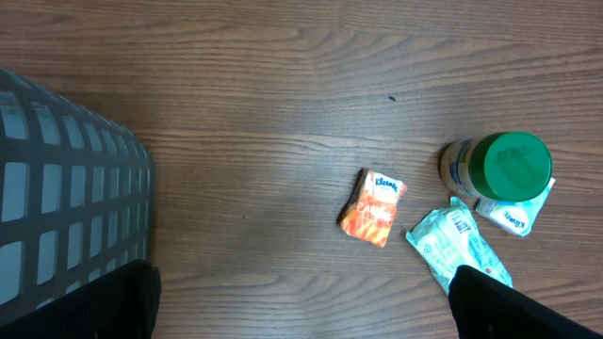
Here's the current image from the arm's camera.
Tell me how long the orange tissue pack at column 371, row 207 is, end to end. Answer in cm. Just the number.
7.3
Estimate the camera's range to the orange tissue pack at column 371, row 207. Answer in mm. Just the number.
326
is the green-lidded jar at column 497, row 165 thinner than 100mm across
yes
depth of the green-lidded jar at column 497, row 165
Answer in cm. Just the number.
27.7
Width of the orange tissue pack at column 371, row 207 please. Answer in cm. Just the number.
5.1
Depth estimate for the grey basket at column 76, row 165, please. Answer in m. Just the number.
0.191
